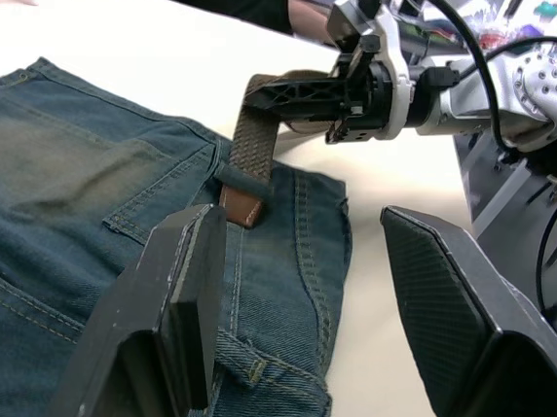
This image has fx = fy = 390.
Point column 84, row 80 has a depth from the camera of 38.3 centimeters.
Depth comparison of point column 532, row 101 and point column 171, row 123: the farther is point column 171, row 123.
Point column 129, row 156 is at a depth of 30.2 centimeters.
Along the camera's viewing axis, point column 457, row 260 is 6.7 centimeters out.
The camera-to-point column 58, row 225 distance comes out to 22.6 centimeters.
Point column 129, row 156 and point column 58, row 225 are 9.3 centimeters apart.
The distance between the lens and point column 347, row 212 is 32.0 centimeters.
